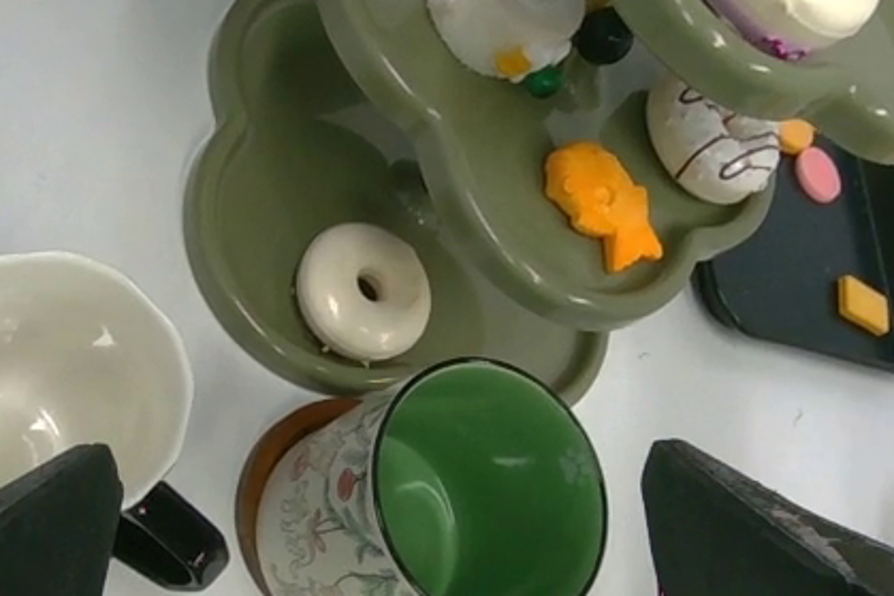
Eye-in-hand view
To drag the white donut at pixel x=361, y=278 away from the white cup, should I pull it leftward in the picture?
no
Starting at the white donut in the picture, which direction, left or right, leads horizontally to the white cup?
left
